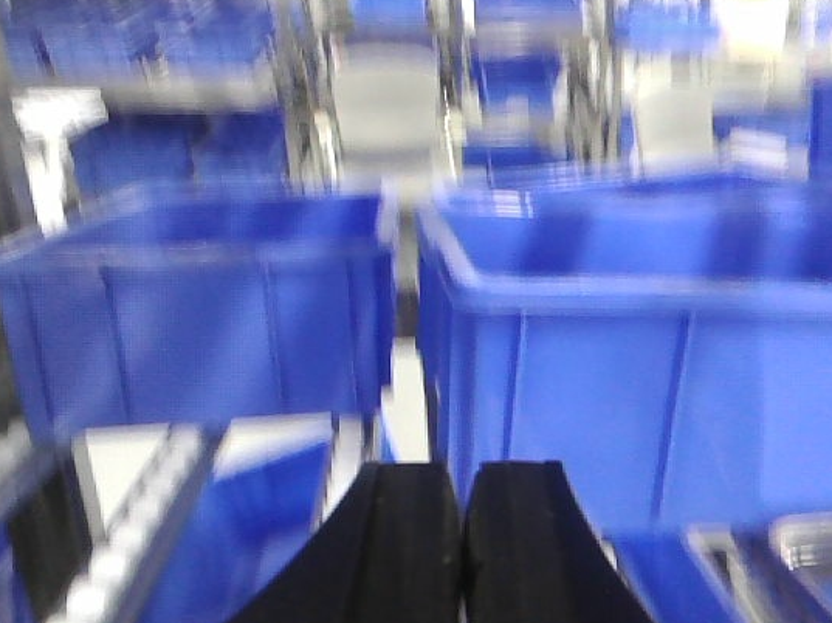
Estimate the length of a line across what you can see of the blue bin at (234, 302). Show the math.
Actual size: about 31.7 cm
Endpoints: (5, 323), (391, 288)
Size in pixels = sqrt((391 - 5)^2 + (323 - 288)^2) = 388 px
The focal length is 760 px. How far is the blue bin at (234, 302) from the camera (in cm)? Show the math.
Depth = focal length * actual size / size in pixels = 760 * 31.7 / 388 = 62.1 cm
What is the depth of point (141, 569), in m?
0.546
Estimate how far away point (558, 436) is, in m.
0.484
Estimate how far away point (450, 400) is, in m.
0.493
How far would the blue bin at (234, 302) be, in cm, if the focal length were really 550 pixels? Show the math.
Depth = focal length * actual size / size in pixels = 550 * 31.7 / 388 = 44.9 cm
